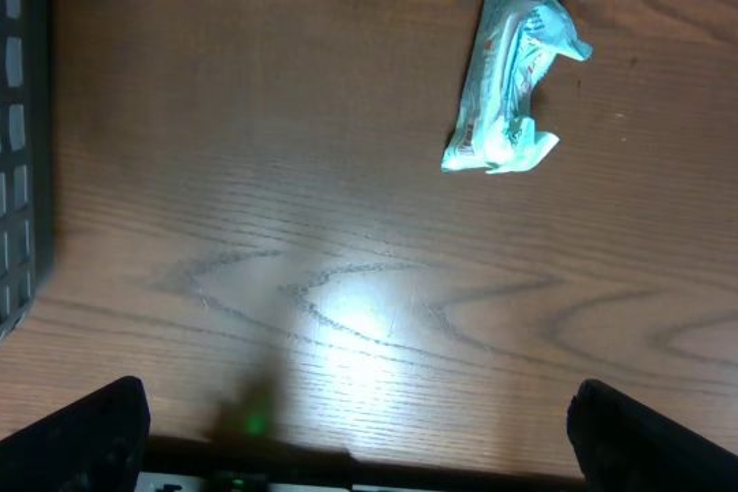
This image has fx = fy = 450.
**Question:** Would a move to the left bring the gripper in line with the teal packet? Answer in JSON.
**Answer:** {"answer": false}

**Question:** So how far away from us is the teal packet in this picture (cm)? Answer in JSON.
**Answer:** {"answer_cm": 24.6}

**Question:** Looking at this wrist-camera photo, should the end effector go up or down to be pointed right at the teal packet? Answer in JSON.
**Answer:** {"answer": "up"}

